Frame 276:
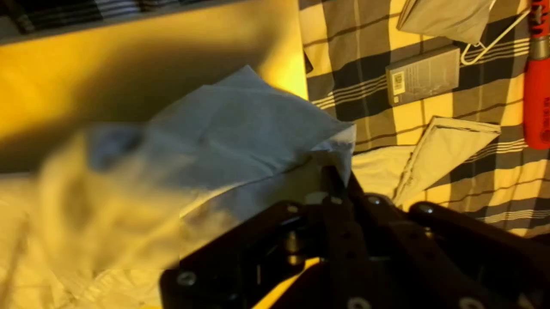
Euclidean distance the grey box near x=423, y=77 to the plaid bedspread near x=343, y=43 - 0.230 m.
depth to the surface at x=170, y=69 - 0.301 m.
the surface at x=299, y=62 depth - 0.312 m.
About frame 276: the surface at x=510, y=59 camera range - 0.790 m.
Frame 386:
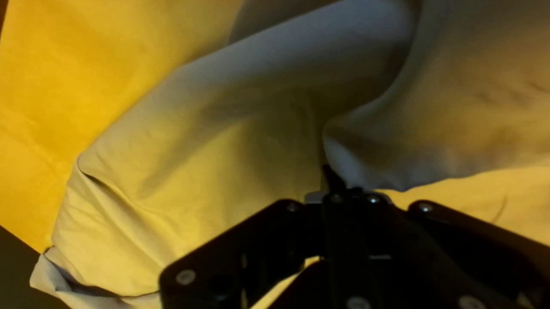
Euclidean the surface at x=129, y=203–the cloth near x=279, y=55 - 0.163 m.
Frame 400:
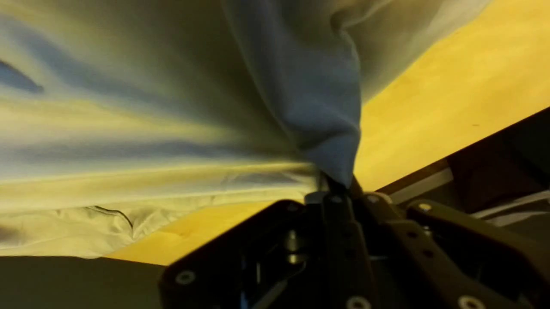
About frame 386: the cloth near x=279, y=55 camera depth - 0.167 m.
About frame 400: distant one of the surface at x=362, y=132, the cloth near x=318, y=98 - The surface at x=362, y=132.
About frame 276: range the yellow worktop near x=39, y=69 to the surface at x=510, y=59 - 0.959 m.
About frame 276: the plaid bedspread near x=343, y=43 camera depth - 0.725 m.
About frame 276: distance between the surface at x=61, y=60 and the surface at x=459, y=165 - 1.004 m.
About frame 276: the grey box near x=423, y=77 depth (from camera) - 0.787 m.
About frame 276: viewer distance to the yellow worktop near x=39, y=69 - 0.288 m.
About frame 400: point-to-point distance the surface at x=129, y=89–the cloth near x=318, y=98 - 0.114 m.
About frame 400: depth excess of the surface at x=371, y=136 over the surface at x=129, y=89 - 0.077 m.
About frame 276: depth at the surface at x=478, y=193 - 1.040 m.
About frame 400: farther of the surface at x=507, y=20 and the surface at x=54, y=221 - The surface at x=54, y=221.
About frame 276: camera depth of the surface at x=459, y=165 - 0.951 m.
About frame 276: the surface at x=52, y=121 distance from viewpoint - 0.316 m.
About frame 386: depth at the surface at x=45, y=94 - 0.245 m.
